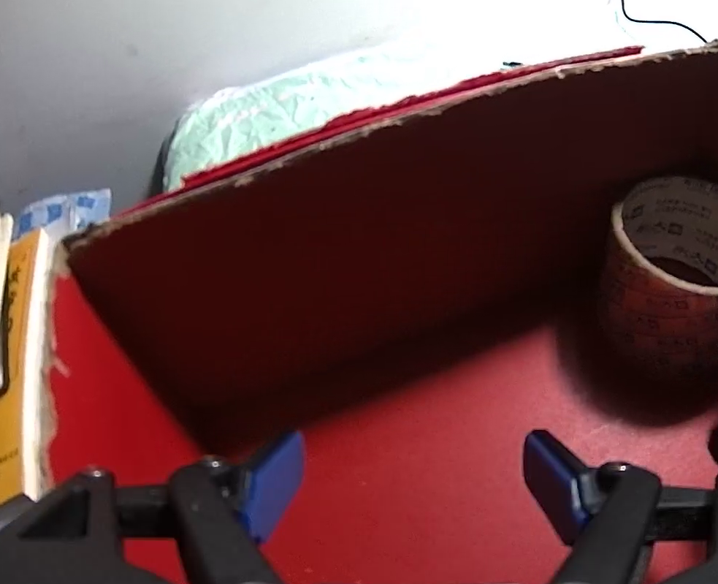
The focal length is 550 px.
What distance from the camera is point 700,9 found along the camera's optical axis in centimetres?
48.9

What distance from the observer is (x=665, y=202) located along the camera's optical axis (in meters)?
0.242

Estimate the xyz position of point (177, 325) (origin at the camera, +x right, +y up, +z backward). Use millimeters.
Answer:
(-75, -13, -214)

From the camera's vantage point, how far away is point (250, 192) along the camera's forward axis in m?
0.184

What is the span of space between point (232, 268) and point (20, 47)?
16.83 inches

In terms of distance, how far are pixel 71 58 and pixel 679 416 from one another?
569mm

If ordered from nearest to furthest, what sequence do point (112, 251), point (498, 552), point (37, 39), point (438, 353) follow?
point (112, 251) → point (498, 552) → point (438, 353) → point (37, 39)

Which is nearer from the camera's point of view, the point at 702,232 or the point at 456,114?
the point at 456,114

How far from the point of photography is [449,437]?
236 mm

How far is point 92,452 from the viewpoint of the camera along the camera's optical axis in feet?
0.450

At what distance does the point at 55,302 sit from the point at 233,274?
0.239 ft

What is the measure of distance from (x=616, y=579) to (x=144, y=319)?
19.0cm

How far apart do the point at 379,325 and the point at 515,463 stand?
9.0 cm

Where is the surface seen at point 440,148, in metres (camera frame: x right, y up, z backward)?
(0.030, 0.054, -0.197)

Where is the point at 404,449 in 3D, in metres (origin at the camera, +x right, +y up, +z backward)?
(0.020, -0.070, -0.236)

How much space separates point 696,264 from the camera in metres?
0.248

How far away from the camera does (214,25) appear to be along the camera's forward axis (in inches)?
18.30

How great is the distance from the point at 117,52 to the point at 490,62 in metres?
0.356

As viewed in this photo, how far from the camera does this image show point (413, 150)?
194 mm

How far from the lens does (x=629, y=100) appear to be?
0.671 feet

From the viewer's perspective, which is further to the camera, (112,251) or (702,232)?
(702,232)

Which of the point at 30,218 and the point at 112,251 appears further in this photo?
the point at 30,218

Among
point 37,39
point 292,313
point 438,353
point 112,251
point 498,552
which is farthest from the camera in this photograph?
point 37,39
